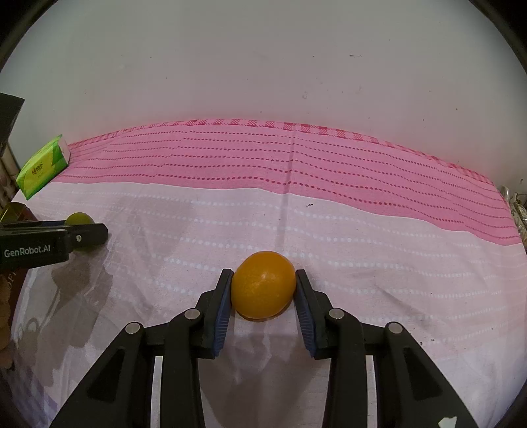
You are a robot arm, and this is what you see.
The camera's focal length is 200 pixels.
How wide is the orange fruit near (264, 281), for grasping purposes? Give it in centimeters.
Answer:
~3.4 cm.
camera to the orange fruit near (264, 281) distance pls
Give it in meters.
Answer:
~0.098 m.
